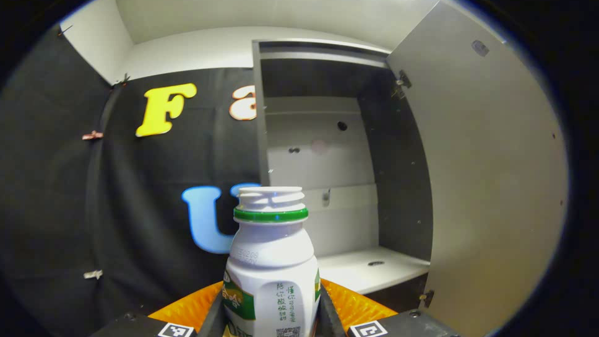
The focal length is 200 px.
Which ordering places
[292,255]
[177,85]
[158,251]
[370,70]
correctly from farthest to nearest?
1. [177,85]
2. [158,251]
3. [370,70]
4. [292,255]

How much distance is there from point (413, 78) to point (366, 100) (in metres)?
0.263

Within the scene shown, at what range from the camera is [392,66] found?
0.445 m

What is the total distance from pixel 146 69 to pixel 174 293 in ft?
4.594

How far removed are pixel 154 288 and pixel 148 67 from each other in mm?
1388

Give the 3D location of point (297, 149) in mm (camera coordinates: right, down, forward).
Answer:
(-6, -68, 625)

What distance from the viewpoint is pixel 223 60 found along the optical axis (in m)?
0.947

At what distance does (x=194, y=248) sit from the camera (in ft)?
2.038

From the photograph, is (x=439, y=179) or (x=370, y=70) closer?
(x=439, y=179)

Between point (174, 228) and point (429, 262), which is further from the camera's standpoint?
point (174, 228)

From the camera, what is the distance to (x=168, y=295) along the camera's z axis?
532 millimetres

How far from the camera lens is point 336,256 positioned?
1.890 ft

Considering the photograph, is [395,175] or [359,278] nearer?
[359,278]

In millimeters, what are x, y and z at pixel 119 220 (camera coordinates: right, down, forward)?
(-747, 232, 547)

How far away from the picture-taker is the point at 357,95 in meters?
0.660

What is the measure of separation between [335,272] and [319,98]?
0.624m

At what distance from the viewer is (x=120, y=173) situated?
598 mm

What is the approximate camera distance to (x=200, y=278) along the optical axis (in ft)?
1.955

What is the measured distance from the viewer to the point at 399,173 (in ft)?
1.689

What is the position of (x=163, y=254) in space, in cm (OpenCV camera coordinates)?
(-52.8, 37.8, 57.5)

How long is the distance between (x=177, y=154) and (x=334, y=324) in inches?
32.91

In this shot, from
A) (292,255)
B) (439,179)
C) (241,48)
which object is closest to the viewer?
(292,255)

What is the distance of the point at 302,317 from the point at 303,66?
53.8 centimetres
